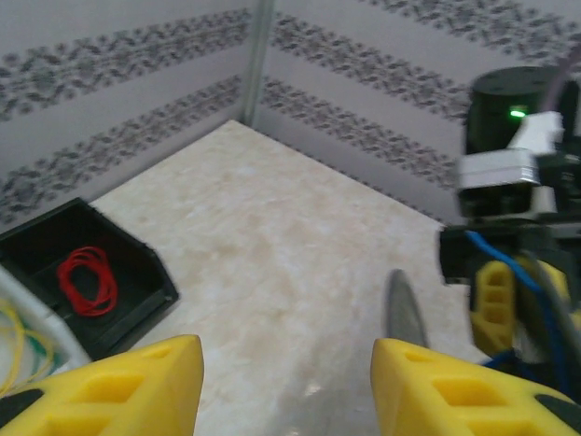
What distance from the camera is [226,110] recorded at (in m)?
0.820

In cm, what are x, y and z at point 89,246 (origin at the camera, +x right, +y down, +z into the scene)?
(-27.7, 3.8, 49.7)

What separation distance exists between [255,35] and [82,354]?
666 mm

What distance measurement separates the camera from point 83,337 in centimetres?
36.1

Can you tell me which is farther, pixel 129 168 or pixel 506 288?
pixel 129 168

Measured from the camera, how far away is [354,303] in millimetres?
545

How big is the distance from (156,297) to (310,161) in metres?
0.473

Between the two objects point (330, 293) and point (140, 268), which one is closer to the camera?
point (140, 268)

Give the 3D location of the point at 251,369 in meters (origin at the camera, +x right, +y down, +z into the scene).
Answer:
(-0.047, 0.181, 0.437)

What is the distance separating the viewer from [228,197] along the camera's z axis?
2.139 ft

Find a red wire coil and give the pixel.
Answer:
(86, 279)

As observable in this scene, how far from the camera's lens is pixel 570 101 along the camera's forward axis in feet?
0.858

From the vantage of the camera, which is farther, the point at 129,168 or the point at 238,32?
the point at 238,32

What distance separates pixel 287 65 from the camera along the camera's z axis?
78.3 centimetres

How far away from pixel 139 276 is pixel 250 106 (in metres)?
0.527

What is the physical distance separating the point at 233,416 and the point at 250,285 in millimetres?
179

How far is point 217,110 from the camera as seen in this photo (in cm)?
78.8

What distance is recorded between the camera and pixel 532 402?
0.063 meters
